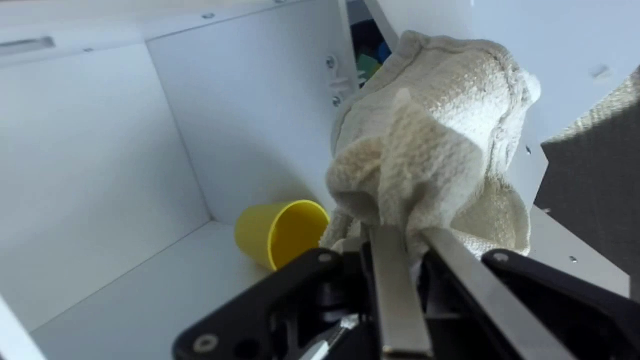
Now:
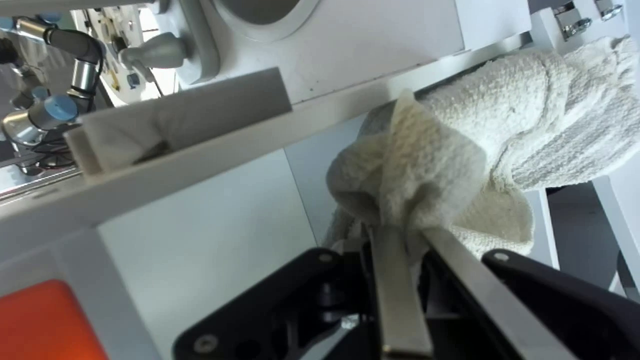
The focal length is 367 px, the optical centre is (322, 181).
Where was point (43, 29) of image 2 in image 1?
out of view
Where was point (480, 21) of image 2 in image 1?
out of view
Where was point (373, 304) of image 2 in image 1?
on the gripper
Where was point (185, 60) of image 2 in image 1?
out of view
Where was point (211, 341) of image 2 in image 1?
on the gripper
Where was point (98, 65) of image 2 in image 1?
out of view
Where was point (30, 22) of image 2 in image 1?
out of view
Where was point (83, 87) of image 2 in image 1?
out of view
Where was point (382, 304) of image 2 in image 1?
on the gripper
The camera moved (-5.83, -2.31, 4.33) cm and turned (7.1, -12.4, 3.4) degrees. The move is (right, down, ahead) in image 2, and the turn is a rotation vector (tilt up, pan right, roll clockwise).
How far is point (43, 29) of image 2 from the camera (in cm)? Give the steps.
In image 1: out of view, so can't triangulate
Estimated depth ≈ 153.5 cm
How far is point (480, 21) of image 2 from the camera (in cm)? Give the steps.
In image 1: out of view, so can't triangulate
Estimated depth ≈ 16.9 cm
